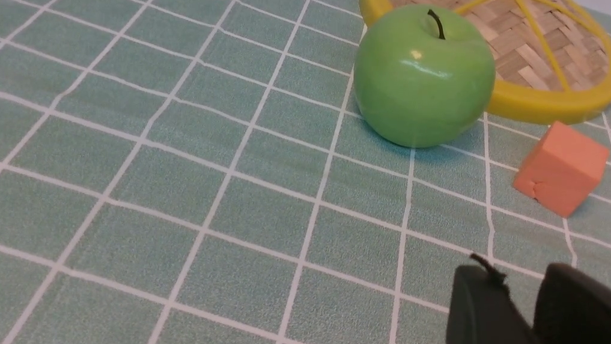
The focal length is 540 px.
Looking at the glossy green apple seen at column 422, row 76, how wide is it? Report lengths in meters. 0.078
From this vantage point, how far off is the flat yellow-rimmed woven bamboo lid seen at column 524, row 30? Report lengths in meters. 0.404
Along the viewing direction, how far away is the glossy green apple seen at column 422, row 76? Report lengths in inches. 11.2
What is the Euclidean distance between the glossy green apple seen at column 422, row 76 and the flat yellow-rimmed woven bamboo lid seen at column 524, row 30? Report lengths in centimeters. 16.6
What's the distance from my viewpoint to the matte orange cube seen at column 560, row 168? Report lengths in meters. 0.306
